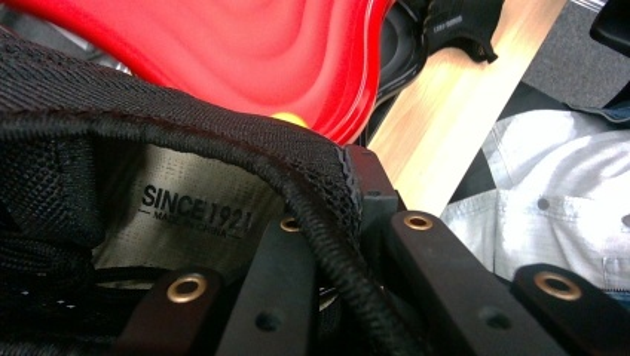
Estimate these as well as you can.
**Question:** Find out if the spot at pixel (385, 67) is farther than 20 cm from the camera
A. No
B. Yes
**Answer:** B

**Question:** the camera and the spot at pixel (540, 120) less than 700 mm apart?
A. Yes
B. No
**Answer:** A

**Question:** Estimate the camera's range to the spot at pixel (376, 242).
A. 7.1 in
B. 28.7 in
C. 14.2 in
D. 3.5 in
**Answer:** D

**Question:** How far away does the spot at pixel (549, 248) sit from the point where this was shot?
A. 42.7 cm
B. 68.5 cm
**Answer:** A

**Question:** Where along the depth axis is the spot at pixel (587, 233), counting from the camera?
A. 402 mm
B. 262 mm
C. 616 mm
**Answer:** A

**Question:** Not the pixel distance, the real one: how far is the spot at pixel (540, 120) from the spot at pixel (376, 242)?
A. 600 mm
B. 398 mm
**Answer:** A

